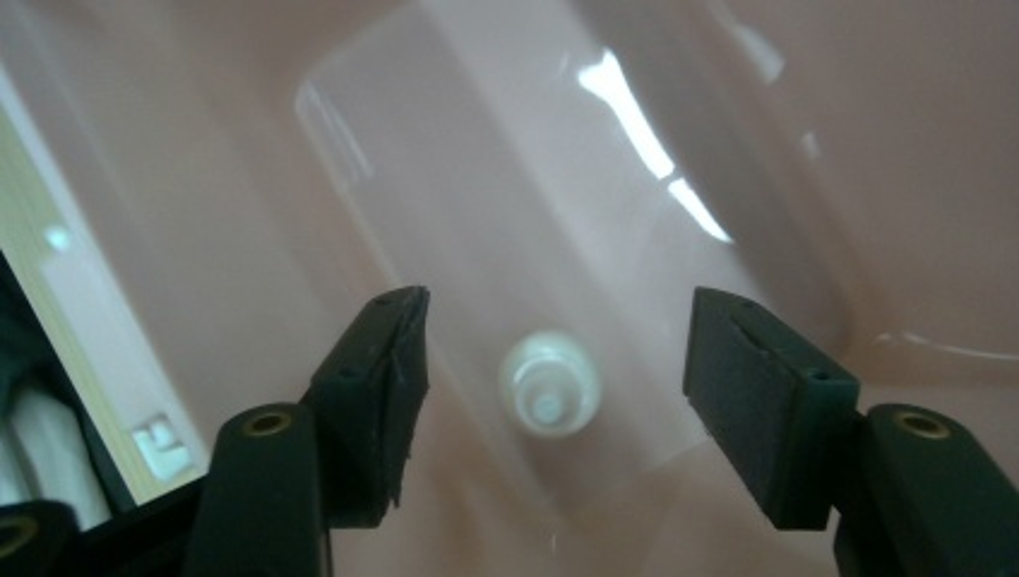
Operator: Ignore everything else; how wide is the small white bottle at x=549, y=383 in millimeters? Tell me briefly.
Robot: About 39 millimetres.
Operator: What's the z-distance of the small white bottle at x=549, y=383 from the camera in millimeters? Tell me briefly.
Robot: About 201 millimetres.
